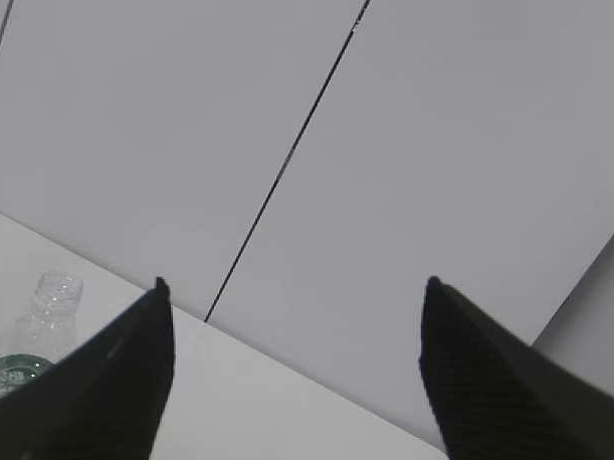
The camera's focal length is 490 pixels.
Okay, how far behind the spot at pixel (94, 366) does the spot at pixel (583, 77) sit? Roughly 446 millimeters farther from the camera.
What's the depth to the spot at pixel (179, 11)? 566 millimeters, roughly.
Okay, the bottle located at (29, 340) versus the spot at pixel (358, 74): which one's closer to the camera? The bottle located at (29, 340) is the nearer one.
